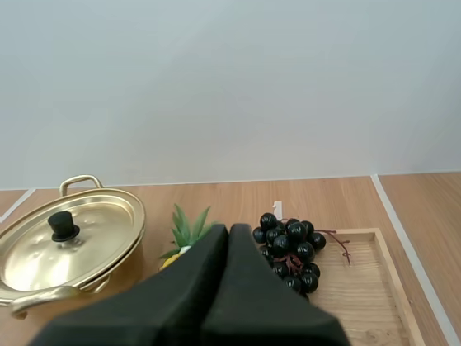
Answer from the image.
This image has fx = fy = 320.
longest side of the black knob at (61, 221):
32 millimeters
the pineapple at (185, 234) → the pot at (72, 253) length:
117 millimeters
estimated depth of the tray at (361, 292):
344 millimeters
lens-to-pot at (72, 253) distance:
333 millimeters
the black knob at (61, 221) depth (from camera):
342 millimeters
